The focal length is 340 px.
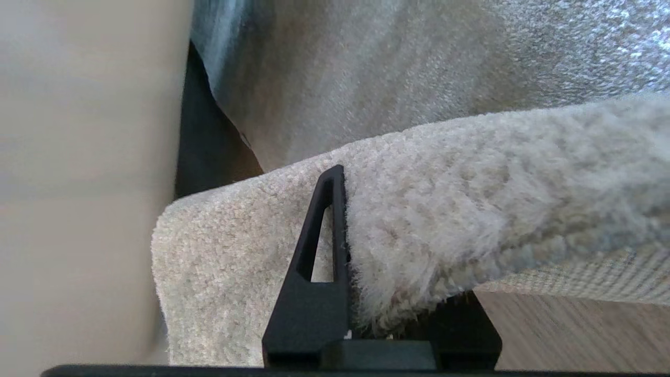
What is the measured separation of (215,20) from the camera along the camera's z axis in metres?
0.511

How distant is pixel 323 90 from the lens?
1.219 ft

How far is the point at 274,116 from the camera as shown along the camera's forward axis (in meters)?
0.440

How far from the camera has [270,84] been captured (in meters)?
0.439

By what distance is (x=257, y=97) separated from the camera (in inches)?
18.23

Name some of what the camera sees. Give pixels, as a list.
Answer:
- floor (576, 335)
